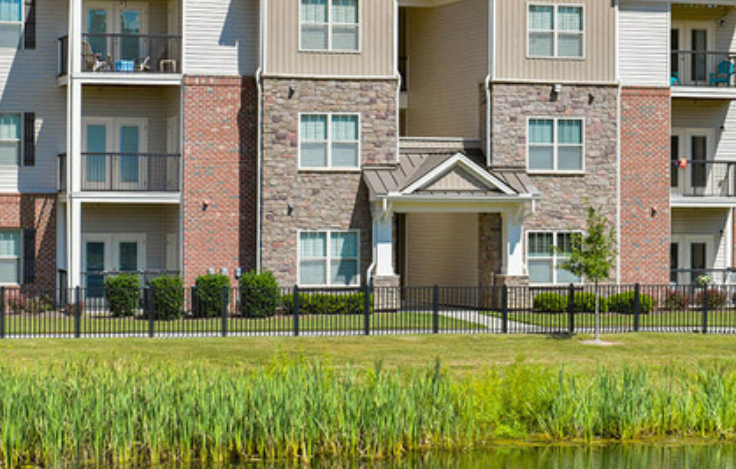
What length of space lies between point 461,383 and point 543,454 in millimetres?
2629

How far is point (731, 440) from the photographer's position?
2492cm

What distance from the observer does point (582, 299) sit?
134ft

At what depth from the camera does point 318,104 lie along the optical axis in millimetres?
42226

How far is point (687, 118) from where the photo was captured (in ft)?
155

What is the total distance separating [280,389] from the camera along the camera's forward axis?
22.6 metres

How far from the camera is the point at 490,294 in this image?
139ft

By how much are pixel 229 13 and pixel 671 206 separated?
13.8 metres

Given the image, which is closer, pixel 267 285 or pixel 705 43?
pixel 267 285

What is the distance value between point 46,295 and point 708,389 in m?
21.4

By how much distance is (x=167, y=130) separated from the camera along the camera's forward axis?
43691mm

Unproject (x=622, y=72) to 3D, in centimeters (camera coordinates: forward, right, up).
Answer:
(4443, 710, 451)

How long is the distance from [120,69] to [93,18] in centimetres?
222

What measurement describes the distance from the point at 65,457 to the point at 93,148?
22855 mm

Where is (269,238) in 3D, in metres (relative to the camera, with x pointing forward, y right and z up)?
(41.95, -2.59, -0.09)

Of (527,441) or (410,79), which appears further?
(410,79)

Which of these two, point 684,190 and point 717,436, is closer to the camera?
point 717,436

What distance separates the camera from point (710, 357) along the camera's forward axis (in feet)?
107

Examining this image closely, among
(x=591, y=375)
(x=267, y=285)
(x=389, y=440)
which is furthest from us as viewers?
(x=267, y=285)

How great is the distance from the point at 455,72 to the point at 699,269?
28.5ft

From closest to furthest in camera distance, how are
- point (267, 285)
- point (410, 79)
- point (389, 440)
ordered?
point (389, 440) → point (267, 285) → point (410, 79)

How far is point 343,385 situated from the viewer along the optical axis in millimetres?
23296

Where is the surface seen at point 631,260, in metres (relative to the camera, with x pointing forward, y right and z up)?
(44.59, 7.36, -0.74)
